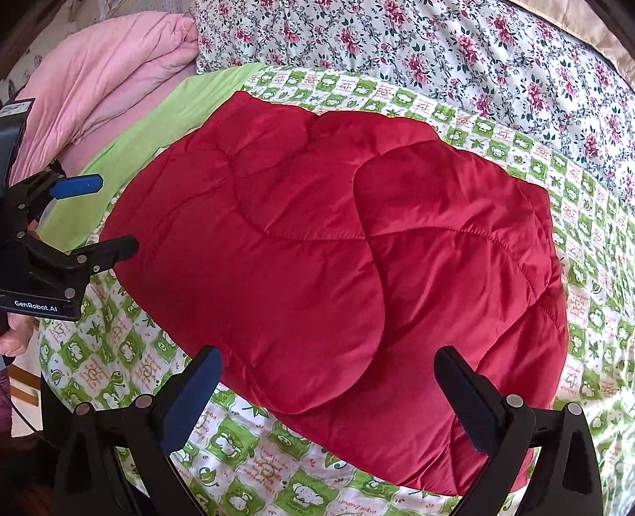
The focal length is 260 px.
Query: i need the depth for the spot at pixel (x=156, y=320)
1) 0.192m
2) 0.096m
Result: 1
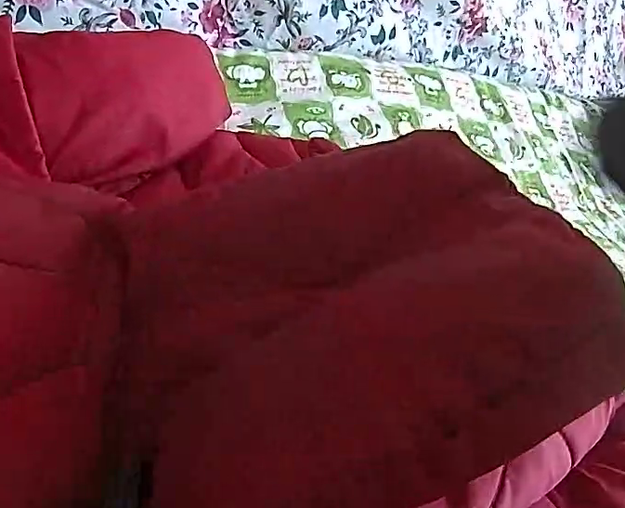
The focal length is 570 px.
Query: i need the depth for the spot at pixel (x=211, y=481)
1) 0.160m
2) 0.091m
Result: 2
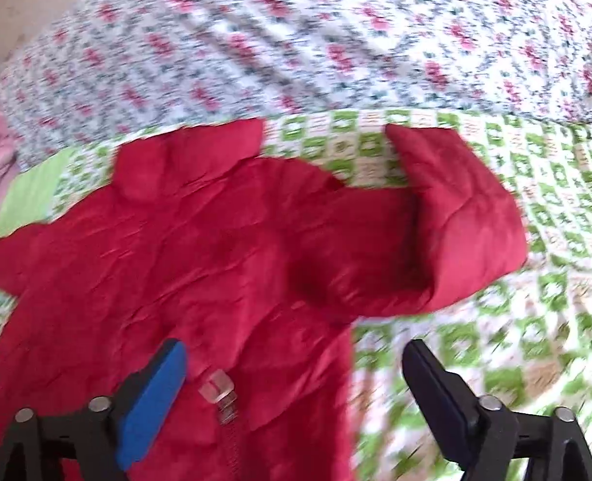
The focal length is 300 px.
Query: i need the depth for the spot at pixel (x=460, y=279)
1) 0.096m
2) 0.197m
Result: 2
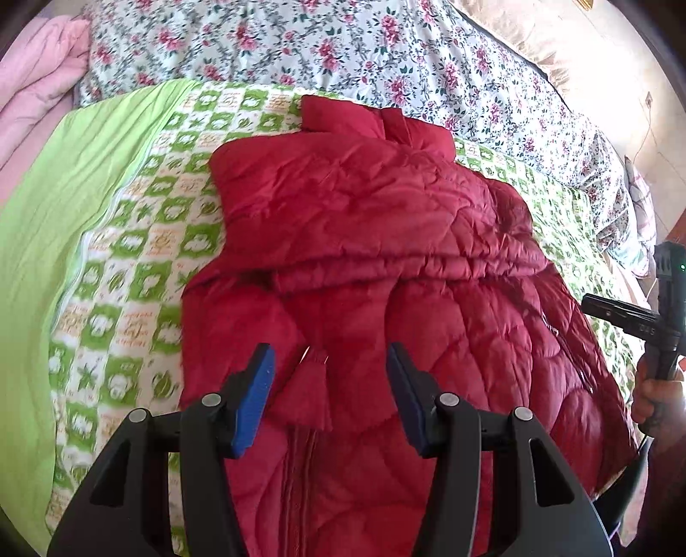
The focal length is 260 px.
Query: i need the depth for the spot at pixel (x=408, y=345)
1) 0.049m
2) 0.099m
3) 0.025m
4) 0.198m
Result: 4
